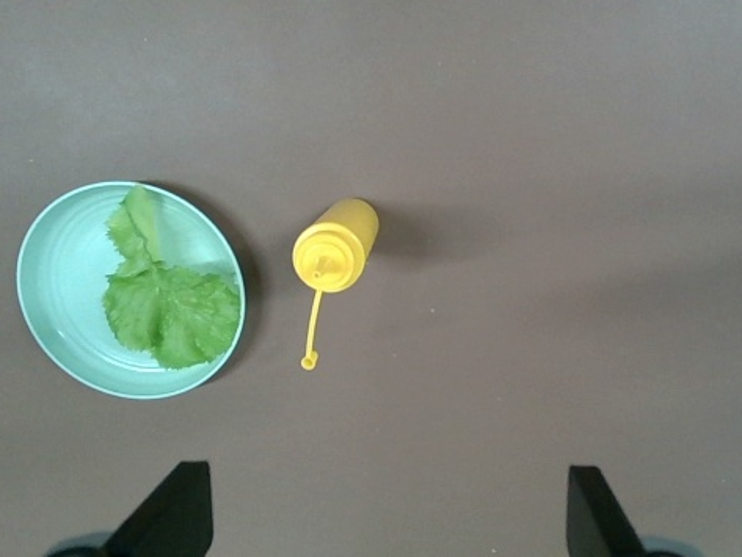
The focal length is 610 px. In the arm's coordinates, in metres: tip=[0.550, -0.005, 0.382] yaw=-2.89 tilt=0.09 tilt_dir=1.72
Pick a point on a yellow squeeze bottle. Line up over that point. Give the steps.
Yellow squeeze bottle: pixel (331, 248)
Where the gripper would land: (422, 235)
Error right in the picture ≈ -0.056 m
Error up in the picture ≈ 0.018 m (measured parallel to the ground, though from here the point appears below the landing spot)
Picture right, in the arm's axes = (cos(yaw), sin(yaw)) = (cos(-2.89), sin(-2.89)) = (-0.969, -0.249)
Picture up, in the arm's axes = (-sin(yaw), cos(yaw)) = (0.249, -0.969)
Move = error right · picture right + error up · picture up = -0.056 · (-0.969, -0.249) + 0.018 · (0.249, -0.969) = (0.059, -0.003) m
Goal = tip + move = (0.550, -0.005) + (0.059, -0.003) = (0.609, -0.008) m
Length of the move = √(0.059² + (-0.003)²) = 0.059 m
Lined up to begin with (within 0.02 m)? 0.059 ≥ 0.02, so no
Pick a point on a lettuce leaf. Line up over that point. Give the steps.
Lettuce leaf: pixel (171, 311)
Where the gripper would land: (422, 235)
Error right in the picture ≈ -0.225 m
Error up in the picture ≈ -0.064 m
Picture right, in the arm's axes = (cos(yaw), sin(yaw)) = (cos(-2.89), sin(-2.89)) = (-0.969, -0.249)
Picture up, in the arm's axes = (-sin(yaw), cos(yaw)) = (0.249, -0.969)
Move = error right · picture right + error up · picture up = -0.225 · (-0.969, -0.249) + (-0.064) · (0.249, -0.969) = (0.202, 0.118) m
Goal = tip + move = (0.550, -0.005) + (0.202, 0.118) = (0.752, 0.113) m
Length of the move = √(0.202² + 0.118²) = 0.234 m
Lined up to begin with (within 0.02 m)? 0.234 ≥ 0.02, so no
